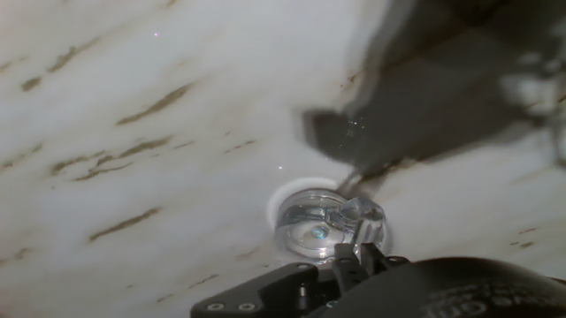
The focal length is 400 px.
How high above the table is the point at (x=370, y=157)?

Relative to the table, the height of the point at (x=370, y=157) is 0 mm.

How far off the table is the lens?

The camera is 266 mm above the table.

